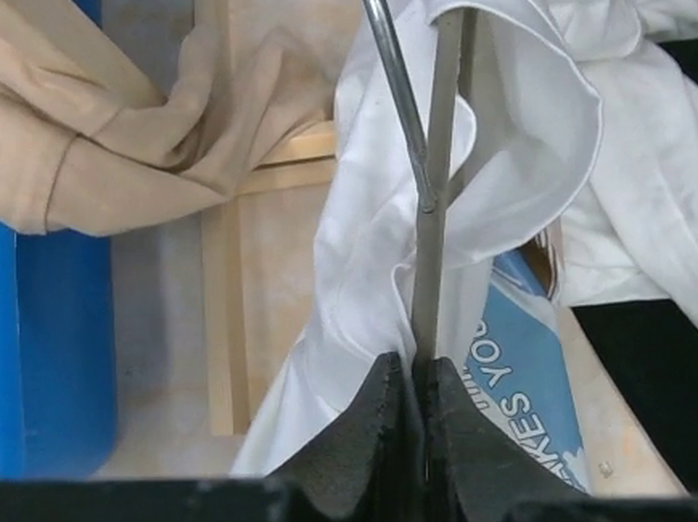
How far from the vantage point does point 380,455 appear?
0.290 feet

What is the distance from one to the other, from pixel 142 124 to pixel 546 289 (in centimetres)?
18.8

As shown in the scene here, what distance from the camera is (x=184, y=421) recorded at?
13.24 inches

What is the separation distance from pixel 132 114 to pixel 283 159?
0.302ft

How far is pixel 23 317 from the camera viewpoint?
0.790 ft

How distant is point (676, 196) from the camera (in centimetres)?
25.9

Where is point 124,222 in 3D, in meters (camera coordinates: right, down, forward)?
(-0.085, -0.014, 0.251)

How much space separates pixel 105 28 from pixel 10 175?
8.48 inches

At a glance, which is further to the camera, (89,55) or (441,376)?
(89,55)

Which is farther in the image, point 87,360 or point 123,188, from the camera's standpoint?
point 87,360

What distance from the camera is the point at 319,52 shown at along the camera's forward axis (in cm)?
37.7

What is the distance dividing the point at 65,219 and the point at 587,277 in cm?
22.9

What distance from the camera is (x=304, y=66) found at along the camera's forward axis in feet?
1.095

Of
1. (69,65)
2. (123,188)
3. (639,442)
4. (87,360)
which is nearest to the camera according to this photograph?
(69,65)

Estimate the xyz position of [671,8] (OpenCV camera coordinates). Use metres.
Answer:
(0.145, -0.114, 0.273)

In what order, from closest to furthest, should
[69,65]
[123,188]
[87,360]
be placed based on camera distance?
1. [69,65]
2. [123,188]
3. [87,360]

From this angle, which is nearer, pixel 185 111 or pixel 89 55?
pixel 89 55

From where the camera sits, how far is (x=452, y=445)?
0.091 meters

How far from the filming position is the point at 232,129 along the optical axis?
0.284 m

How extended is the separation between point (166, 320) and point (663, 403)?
261 mm

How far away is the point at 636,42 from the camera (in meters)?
0.259

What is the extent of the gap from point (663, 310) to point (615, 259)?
37 mm

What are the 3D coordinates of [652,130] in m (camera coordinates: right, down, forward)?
(0.130, -0.056, 0.259)
